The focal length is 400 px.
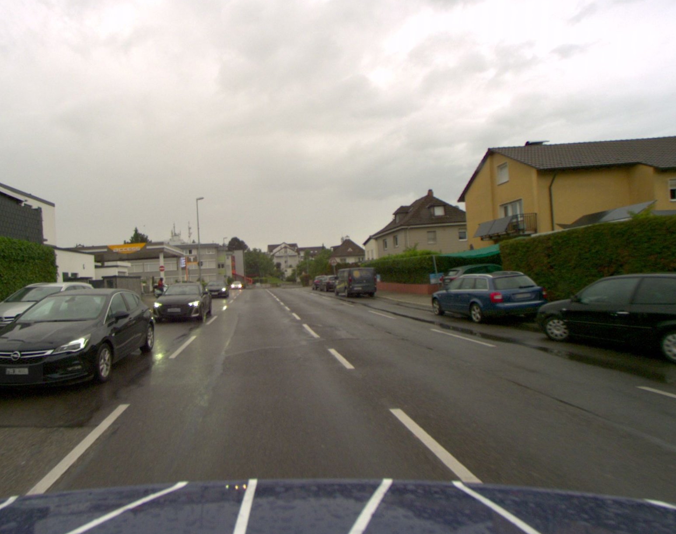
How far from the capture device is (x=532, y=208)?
27.4 meters

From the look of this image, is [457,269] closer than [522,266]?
No

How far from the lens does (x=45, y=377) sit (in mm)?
4532

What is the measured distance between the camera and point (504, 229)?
27.2 meters

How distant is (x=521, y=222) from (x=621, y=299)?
21102mm

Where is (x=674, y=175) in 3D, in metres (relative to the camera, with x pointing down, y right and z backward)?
(-4.85, 17.58, -26.34)

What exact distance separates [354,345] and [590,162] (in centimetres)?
2310

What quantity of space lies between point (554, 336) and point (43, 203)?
3420 centimetres

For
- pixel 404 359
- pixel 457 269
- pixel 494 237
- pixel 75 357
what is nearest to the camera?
pixel 75 357

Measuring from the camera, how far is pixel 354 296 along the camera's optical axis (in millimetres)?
26523

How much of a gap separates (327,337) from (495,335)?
4167mm

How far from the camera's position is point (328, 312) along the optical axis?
57.5ft

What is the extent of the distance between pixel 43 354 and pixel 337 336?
24.8ft

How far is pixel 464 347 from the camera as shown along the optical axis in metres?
9.58

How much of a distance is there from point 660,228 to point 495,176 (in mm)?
20065

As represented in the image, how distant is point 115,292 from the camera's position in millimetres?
22900

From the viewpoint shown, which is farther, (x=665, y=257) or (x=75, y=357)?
(x=665, y=257)

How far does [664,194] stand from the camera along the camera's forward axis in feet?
85.9

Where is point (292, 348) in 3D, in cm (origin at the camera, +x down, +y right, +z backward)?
(190, -114, -916)

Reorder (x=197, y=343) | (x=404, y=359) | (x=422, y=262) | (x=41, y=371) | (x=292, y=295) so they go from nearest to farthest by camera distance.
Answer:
(x=41, y=371), (x=404, y=359), (x=197, y=343), (x=422, y=262), (x=292, y=295)

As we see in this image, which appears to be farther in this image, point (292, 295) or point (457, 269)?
point (292, 295)

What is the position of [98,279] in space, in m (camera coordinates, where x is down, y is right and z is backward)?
(0.91, -18.42, -27.34)

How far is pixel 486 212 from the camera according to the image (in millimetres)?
31624
